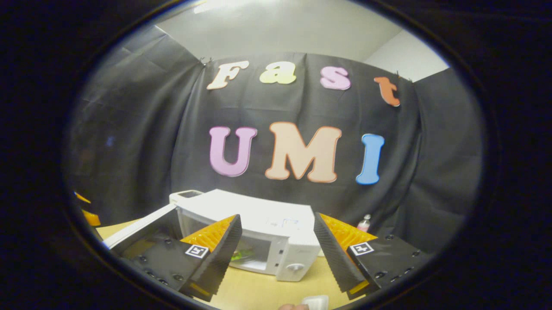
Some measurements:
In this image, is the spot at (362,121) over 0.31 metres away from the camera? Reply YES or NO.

YES

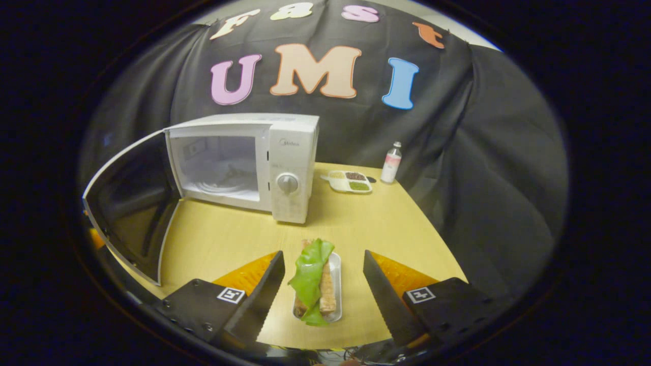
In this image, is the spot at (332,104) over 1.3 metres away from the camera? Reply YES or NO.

NO

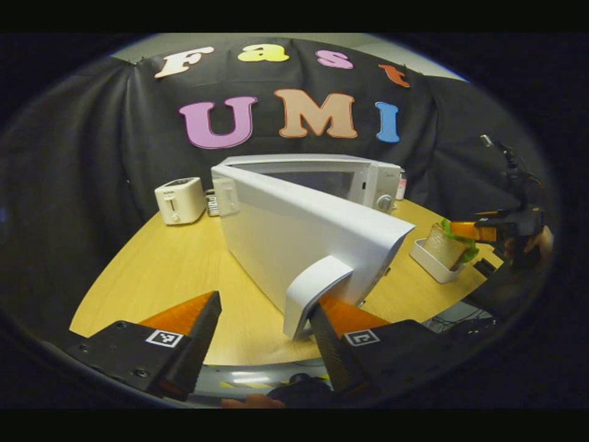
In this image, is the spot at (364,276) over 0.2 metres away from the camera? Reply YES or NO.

NO

